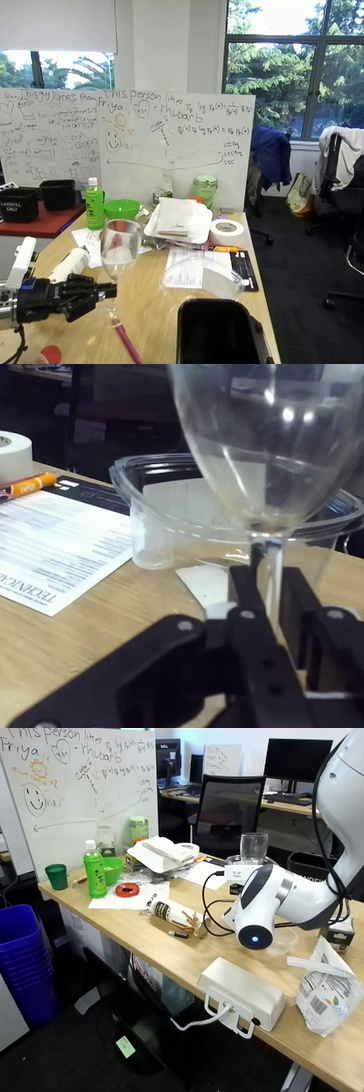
Prompt: depth of the spot at pixel column 21, row 414
Answer in a sentence.
Response: Looking through the camera, the spot at pixel column 21, row 414 is about 280.9 cm away.

Prompt: Need depth of the spot at pixel column 163, row 592 from the camera. Answer in a sentence.
Response: The picture puts the spot at pixel column 163, row 592 at a depth of 41.3 cm.

Prompt: Would you say the spot at pixel column 214, row 438 lies more than 7 cm from where the camera is? Write 1 for yes and 0 for no.
Response: 1

Prompt: Please determine how far apart the spot at pixel column 61, row 564 and the spot at pixel column 339, row 666 are. Answer in a sentence.
Response: Measured in 3D, the distance from the spot at pixel column 61, row 564 to the spot at pixel column 339, row 666 is 36.7 cm.

Prompt: At what distance from the camera does the spot at pixel column 61, row 564 appear? Answer in a sentence.
Response: Relative to the camera, the spot at pixel column 61, row 564 sits at a depth of 43.8 cm.

Prompt: How far is the spot at pixel column 169, row 440 to the spot at pixel column 214, row 438? Answer in a sentence.
Response: The spot at pixel column 214, row 438 lies at a distance from the spot at pixel column 169, row 440 of about 161.0 cm.

